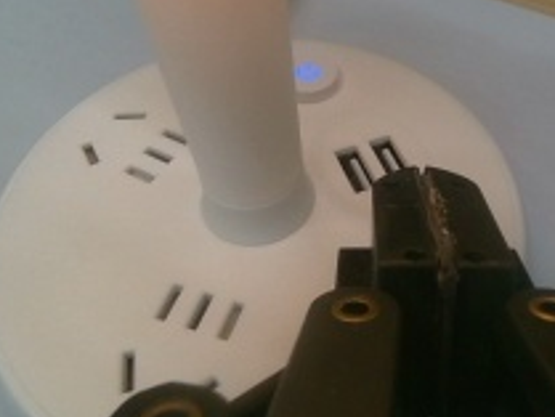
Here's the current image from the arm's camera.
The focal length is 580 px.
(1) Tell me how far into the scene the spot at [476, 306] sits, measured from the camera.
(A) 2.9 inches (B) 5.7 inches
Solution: A
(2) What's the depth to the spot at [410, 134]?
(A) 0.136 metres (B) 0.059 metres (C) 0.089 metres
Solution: A
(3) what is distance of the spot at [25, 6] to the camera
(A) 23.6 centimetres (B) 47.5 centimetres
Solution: A
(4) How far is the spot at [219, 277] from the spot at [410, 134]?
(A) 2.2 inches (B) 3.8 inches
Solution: A
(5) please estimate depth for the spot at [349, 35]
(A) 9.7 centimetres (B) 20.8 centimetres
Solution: B
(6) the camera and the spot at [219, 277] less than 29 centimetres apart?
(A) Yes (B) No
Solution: A
